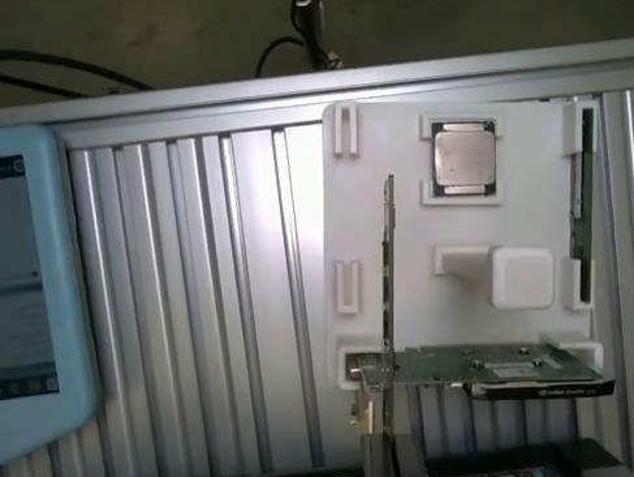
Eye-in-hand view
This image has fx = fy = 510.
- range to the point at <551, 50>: 37.2 centimetres
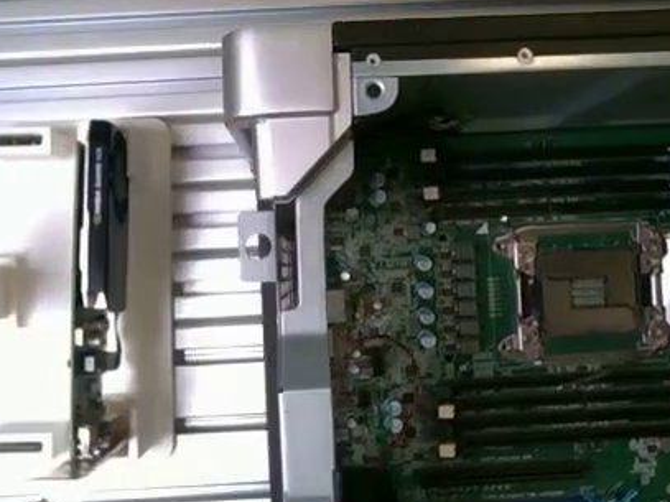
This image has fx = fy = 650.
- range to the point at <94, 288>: 29.5 centimetres
